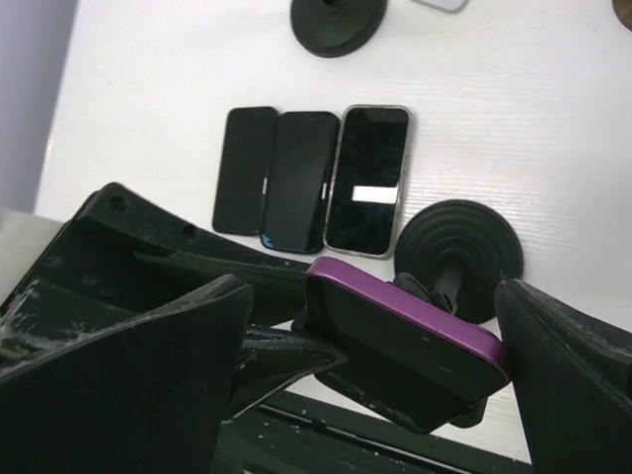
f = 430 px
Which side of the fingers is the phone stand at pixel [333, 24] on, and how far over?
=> Left by 4.6 centimeters
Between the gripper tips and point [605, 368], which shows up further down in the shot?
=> Point [605, 368]
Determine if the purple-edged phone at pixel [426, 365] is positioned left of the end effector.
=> No
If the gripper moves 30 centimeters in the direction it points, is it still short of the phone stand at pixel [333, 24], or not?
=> Yes
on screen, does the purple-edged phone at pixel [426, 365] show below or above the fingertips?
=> Below
